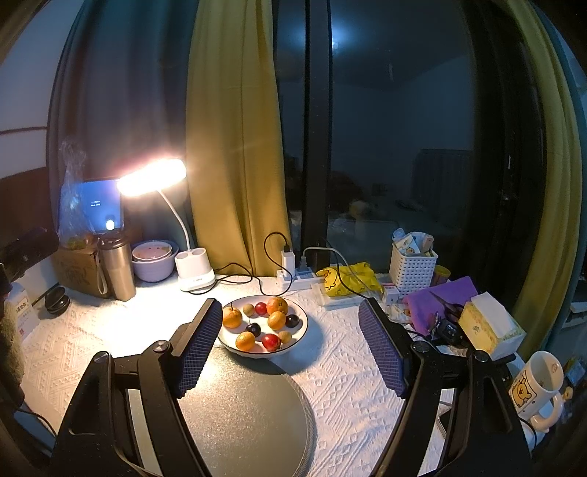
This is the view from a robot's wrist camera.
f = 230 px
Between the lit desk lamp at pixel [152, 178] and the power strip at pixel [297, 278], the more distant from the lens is the power strip.
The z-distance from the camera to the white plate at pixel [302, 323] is 41.7 centimetres.
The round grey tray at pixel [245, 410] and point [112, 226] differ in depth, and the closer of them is the round grey tray at pixel [245, 410].
